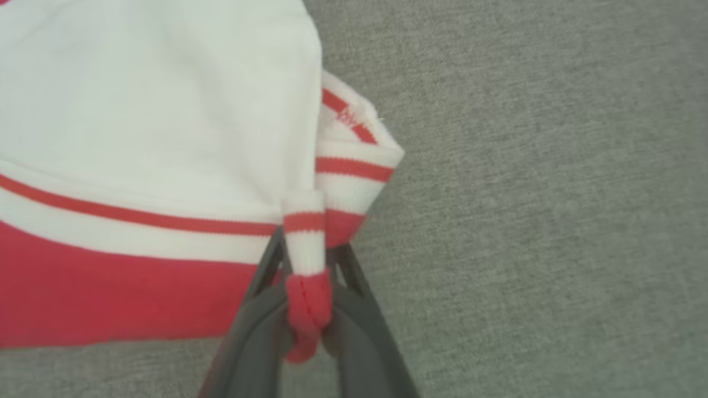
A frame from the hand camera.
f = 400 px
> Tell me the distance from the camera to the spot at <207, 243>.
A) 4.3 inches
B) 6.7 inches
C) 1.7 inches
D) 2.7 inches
A
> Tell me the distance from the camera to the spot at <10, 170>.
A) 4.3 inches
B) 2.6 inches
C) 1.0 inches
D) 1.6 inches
A
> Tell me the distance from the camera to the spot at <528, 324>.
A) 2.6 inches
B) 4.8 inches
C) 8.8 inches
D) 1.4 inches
B
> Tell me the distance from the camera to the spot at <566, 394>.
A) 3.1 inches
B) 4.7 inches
B
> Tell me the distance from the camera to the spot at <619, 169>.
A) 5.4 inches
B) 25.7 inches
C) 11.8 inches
A
